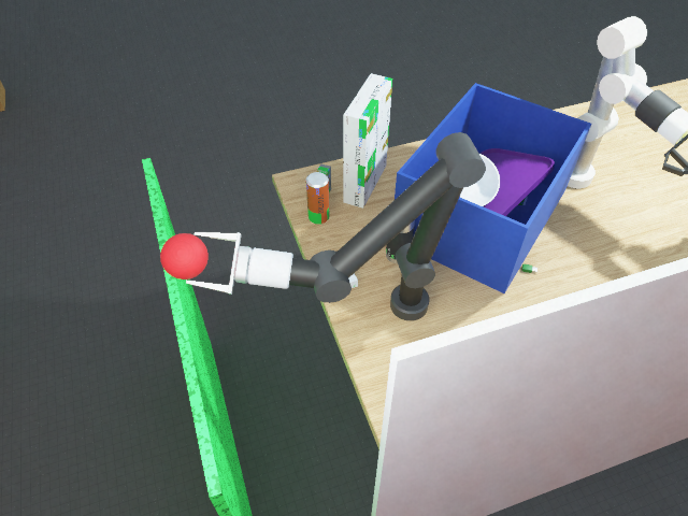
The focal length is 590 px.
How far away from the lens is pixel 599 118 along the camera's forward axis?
55.67 inches

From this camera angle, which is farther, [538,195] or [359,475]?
[359,475]

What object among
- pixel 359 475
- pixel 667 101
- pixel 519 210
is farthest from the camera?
pixel 359 475

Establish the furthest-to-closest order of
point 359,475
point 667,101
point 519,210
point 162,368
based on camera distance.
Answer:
point 162,368 > point 359,475 > point 519,210 > point 667,101

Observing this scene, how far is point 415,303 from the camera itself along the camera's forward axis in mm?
1277

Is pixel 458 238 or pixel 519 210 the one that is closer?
pixel 458 238

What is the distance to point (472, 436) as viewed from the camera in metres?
1.15

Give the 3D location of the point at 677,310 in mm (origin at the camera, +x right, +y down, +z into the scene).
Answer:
(573, 89, 1014)

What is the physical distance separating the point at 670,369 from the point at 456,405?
0.57 meters

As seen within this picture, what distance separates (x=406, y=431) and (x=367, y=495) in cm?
87.2

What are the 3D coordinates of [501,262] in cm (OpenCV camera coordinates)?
(34.2, 1.1, 128.3)

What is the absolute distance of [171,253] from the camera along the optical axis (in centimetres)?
99.7

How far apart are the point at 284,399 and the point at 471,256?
0.94m

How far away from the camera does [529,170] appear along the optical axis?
1.43m

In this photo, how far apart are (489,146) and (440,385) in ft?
2.88

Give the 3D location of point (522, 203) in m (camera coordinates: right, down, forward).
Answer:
(0.459, -0.139, 1.517)

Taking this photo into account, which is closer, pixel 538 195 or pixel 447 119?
pixel 447 119

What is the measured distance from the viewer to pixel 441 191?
1005 millimetres

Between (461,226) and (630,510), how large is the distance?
1111 millimetres

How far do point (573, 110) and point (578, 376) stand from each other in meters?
0.99

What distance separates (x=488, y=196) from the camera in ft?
4.48

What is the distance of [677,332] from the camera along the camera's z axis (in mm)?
1101

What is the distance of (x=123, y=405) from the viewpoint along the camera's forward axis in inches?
76.99
